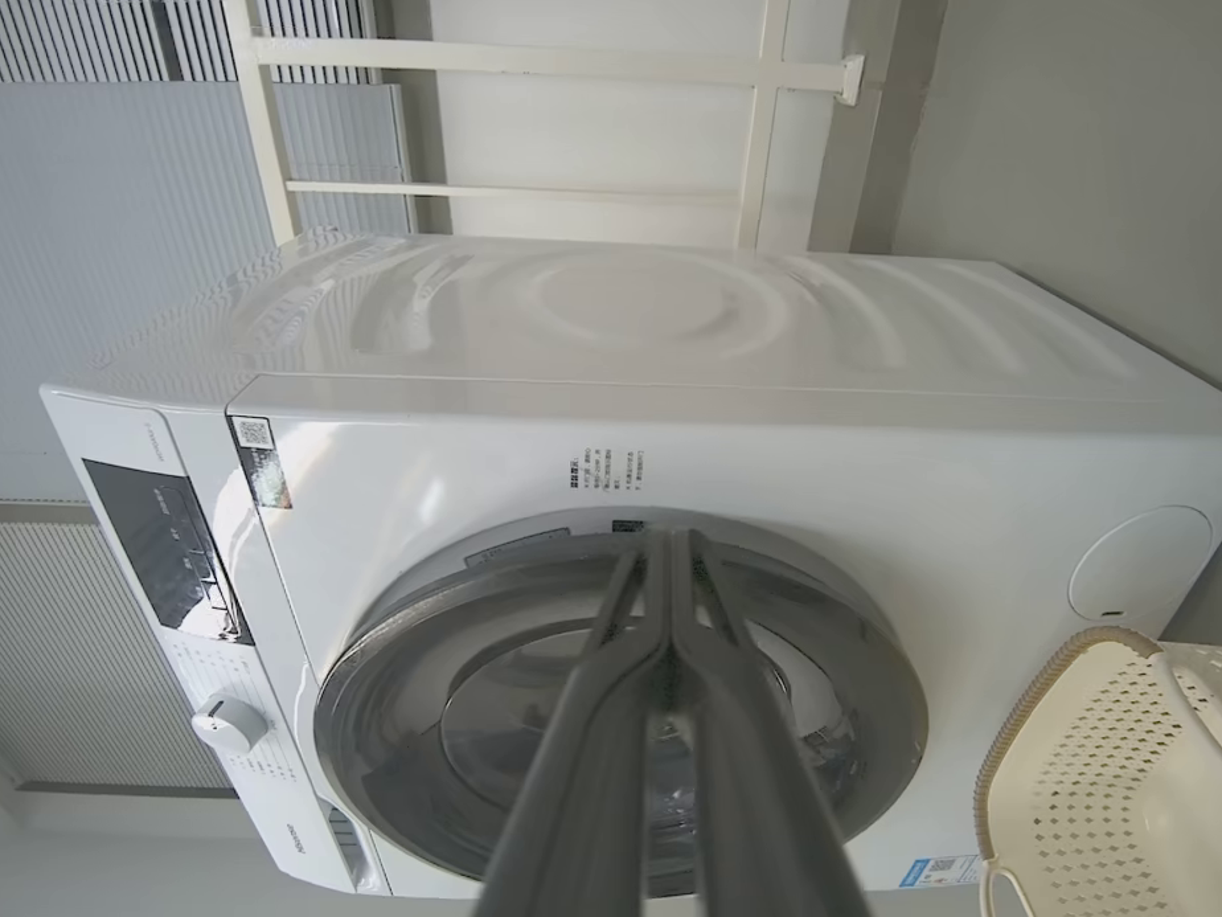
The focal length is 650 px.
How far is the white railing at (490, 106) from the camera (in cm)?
97.0
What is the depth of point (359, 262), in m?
0.599
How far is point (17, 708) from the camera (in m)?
1.687
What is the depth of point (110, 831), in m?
1.794
